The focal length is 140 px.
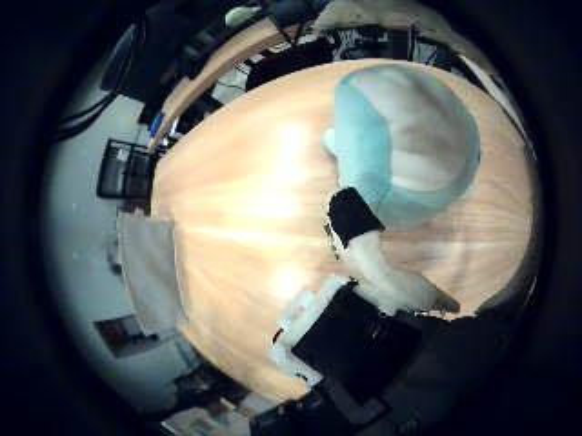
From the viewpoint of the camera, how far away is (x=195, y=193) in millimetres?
259

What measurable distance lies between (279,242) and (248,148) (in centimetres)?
14.8

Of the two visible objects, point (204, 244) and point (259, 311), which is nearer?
point (259, 311)

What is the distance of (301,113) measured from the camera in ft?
0.518

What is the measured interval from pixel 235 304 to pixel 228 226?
0.134 m

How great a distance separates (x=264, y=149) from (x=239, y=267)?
0.176m

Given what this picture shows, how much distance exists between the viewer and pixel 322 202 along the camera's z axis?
0.144 metres

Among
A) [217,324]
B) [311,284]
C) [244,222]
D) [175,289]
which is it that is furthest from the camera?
[175,289]

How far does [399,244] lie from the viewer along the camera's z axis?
0.356 feet

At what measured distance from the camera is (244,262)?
18.9cm

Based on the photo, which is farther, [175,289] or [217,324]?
[175,289]

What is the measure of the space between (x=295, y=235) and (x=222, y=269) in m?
0.149

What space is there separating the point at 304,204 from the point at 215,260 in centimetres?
18.7

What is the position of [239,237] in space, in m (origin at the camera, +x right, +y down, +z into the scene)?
(-0.073, 0.033, 0.194)

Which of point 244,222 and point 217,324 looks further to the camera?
point 217,324

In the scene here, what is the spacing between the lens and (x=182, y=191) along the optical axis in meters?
0.293

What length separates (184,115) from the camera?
4.533 feet

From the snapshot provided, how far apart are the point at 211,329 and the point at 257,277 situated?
24.6 cm

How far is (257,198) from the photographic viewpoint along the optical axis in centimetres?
18.2

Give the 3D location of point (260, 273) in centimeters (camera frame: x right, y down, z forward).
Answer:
(-3.8, 8.0, 17.5)

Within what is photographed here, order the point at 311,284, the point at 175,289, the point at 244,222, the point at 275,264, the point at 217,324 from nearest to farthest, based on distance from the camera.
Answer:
the point at 311,284 < the point at 275,264 < the point at 244,222 < the point at 217,324 < the point at 175,289

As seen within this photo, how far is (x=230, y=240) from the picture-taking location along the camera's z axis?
0.203 meters

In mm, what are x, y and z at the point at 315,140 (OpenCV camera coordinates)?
(31, -86, 149)
